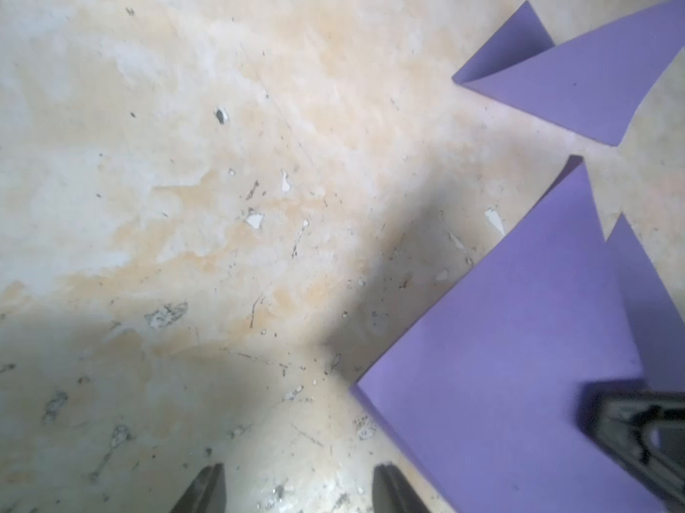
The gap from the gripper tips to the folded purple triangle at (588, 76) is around 31.0 cm.
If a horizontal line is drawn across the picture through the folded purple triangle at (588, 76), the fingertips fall below it.
